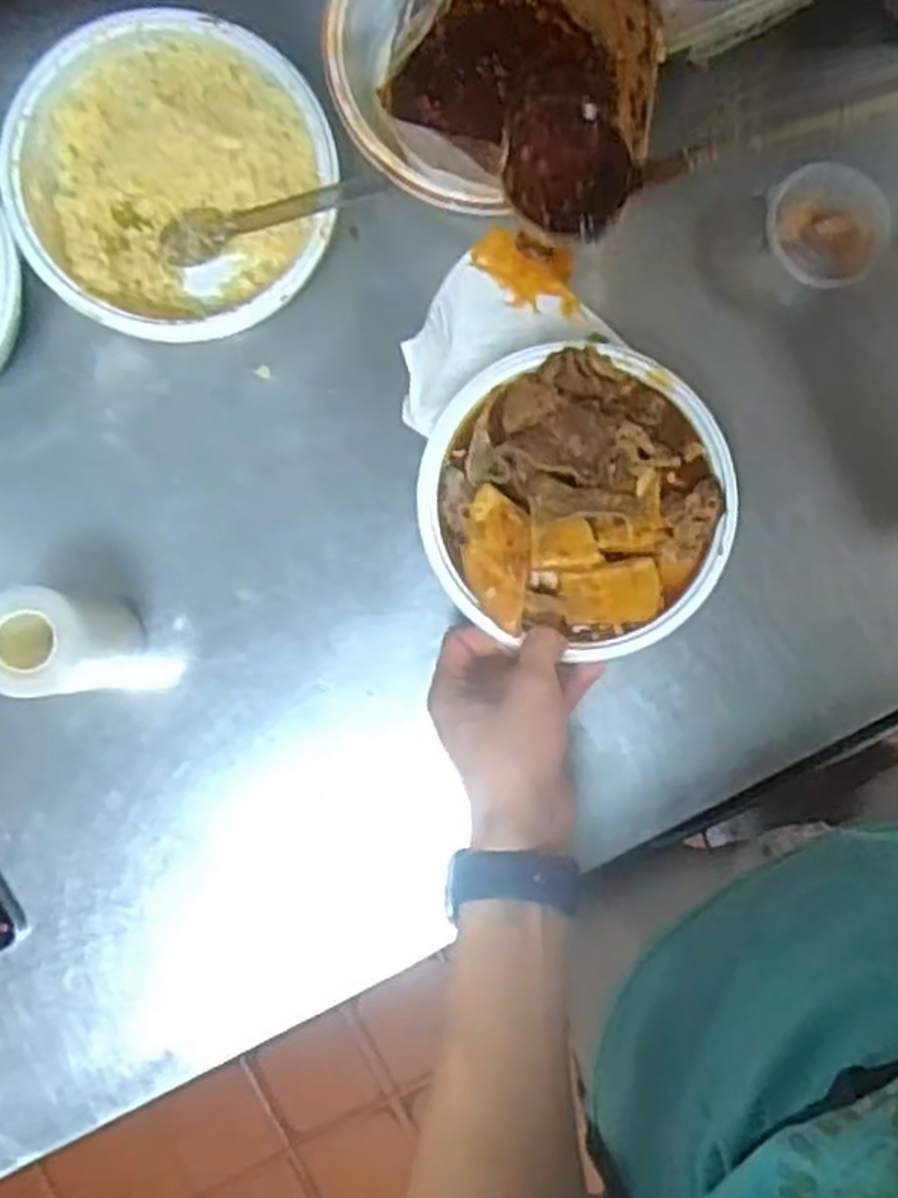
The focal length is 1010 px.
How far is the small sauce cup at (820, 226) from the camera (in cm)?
59.2
